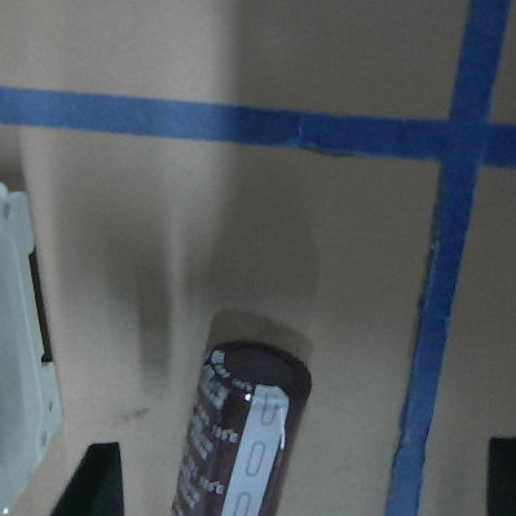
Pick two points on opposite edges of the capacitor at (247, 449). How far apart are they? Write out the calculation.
True size ≈ 2.9 cm
Endpoints: (186, 434), (288, 459)
Size in the image = √((288 − 186)² + (459 − 434)²) = 105 px
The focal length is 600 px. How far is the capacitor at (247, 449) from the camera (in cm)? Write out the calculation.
Depth = focal length × true size / size in the image = 600 × 2.9 / 105 = 16.6 cm
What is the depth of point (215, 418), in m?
0.155
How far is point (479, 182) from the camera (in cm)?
15.8
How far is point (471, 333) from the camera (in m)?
0.171
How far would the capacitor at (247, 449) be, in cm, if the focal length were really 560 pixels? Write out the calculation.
Depth = focal length × true size / size in the image = 560 × 2.9 / 105 = 15.5 cm
